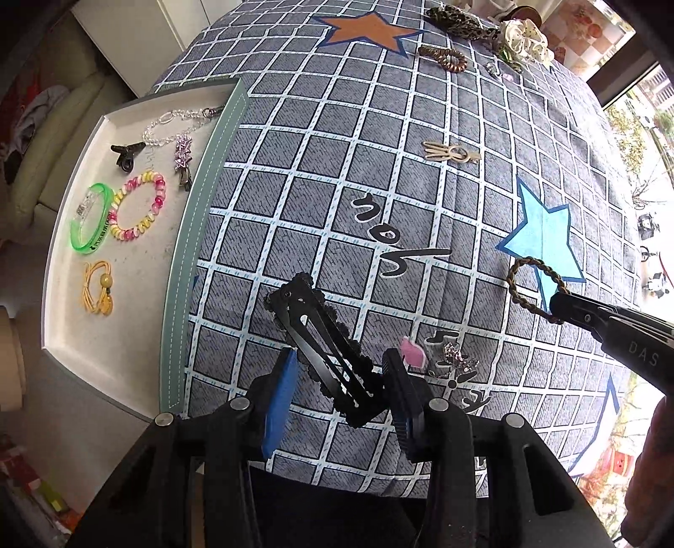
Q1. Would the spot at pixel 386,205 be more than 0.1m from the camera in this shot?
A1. Yep

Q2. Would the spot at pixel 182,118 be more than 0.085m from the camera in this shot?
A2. Yep

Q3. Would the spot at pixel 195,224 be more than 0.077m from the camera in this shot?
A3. Yep

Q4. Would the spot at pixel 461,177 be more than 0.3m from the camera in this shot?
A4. Nope

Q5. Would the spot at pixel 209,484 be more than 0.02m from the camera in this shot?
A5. Yep

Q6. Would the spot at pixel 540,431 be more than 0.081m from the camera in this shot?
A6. Yep

